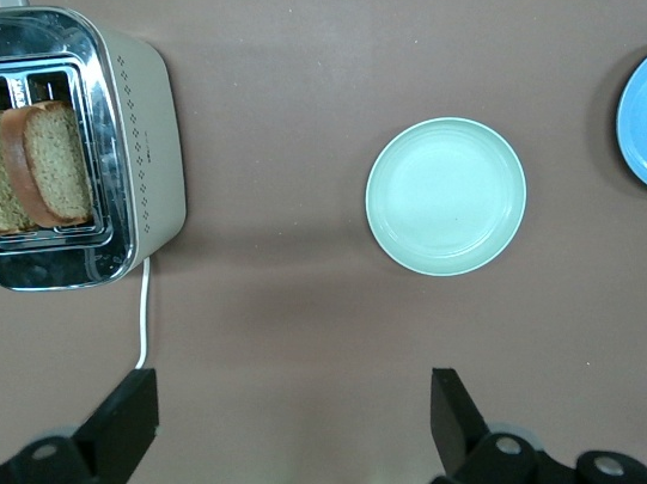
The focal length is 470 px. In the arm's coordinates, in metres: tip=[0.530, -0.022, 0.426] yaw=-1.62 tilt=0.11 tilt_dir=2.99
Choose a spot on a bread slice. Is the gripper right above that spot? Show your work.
Bread slice: at (43, 160)
Where the gripper would land: (321, 183)
Gap right in the image ~ -0.220 m
Gap up in the image ~ 0.057 m
Image right, in the arm's axes = (cos(yaw), sin(yaw)) = (cos(-1.62), sin(-1.62)) = (-0.049, -0.999)
Image up, in the arm's axes = (-sin(yaw), cos(yaw)) = (0.999, -0.049)
Move = gap right * image right + gap up * image up = -0.220 * (-0.049, -0.999) + 0.057 * (0.999, -0.049) = (0.068, 0.217) m
Goal = tip + move = (0.530, -0.022) + (0.068, 0.217) = (0.598, 0.195) m
Length of the move = sqrt(0.068**2 + 0.217**2) = 0.227 m
Lined up (within 0.02 m)? 0.227 >= 0.02, so no
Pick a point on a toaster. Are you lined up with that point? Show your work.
Toaster: at (14, 54)
Where the gripper would land: (321, 183)
Gap right in the image ~ -0.250 m
Gap up in the image ~ 0.144 m
Image right, in the arm's axes = (cos(yaw), sin(yaw)) = (cos(-1.62), sin(-1.62)) = (-0.049, -0.999)
Image up, in the arm's axes = (-sin(yaw), cos(yaw)) = (0.999, -0.049)
Move = gap right * image right + gap up * image up = -0.250 * (-0.049, -0.999) + 0.144 * (0.999, -0.049) = (0.156, 0.243) m
Goal = tip + move = (0.530, -0.022) + (0.156, 0.243) = (0.686, 0.221) m
Length of the move = sqrt(0.156**2 + 0.243**2) = 0.289 m
Lined up (within 0.02 m)? 0.289 >= 0.02, so no
